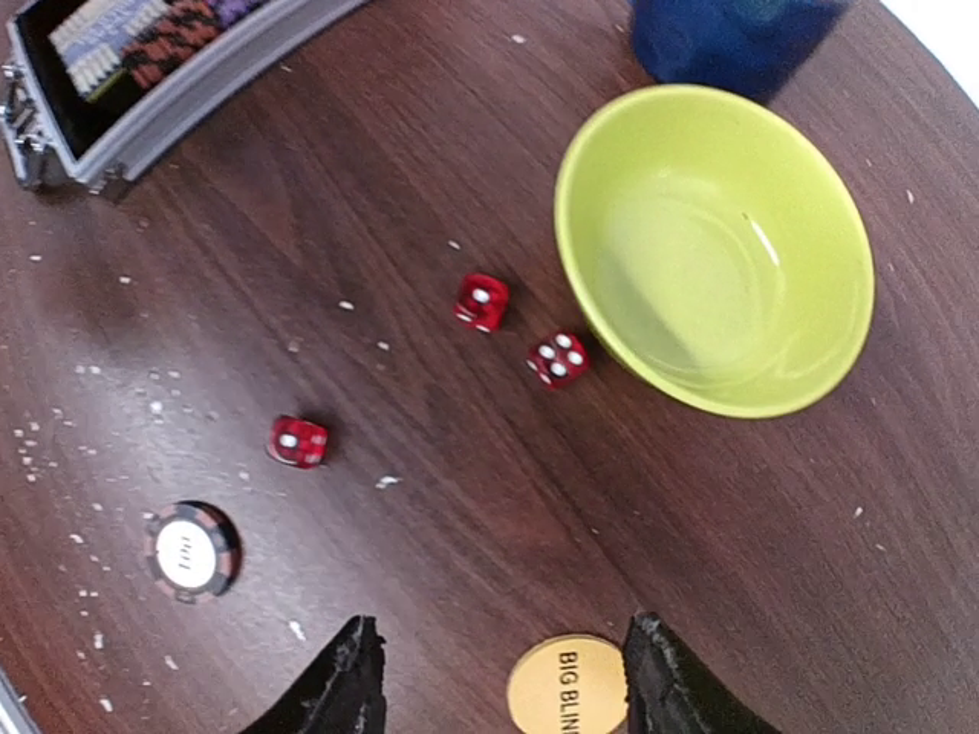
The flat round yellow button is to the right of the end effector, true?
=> yes
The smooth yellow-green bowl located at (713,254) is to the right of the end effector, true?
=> yes
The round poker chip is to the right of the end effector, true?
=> no
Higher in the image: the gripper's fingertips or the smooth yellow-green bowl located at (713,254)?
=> the smooth yellow-green bowl located at (713,254)
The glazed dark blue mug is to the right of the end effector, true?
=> yes
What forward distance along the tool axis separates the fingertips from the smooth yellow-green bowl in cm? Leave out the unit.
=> 12.7
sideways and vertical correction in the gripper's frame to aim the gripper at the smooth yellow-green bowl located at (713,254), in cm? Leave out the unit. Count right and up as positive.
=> (8.2, 5.0)
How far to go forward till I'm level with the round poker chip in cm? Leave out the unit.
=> 5.9
